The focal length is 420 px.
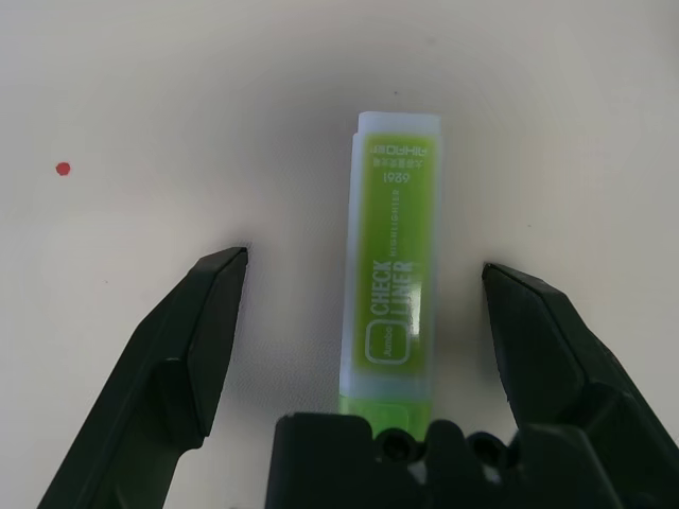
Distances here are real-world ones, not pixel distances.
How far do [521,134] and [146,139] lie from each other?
0.112 meters

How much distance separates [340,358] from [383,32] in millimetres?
97

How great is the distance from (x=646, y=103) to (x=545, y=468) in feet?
0.359

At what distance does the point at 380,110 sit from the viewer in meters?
0.123

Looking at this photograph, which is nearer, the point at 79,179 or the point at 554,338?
the point at 554,338

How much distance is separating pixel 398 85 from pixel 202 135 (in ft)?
0.199

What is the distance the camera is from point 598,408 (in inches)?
2.92

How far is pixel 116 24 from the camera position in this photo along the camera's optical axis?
13.0 centimetres

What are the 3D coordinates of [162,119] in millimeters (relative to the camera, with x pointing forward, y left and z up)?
(129, 54, 42)

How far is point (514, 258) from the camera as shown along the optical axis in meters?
0.119

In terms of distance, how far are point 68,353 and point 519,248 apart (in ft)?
0.461

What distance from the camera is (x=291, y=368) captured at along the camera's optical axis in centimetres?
12.5

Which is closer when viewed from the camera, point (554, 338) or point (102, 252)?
point (554, 338)

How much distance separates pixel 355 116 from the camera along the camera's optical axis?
0.123 meters

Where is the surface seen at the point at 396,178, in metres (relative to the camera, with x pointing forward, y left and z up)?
(0.112, -0.015, 0.021)

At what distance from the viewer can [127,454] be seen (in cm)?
6.5

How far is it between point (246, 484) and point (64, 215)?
0.101 meters

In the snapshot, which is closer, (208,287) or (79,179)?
(208,287)

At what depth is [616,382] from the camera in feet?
0.241

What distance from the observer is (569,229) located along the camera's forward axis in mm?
118

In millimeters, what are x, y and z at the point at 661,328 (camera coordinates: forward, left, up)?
(115, -90, -20)
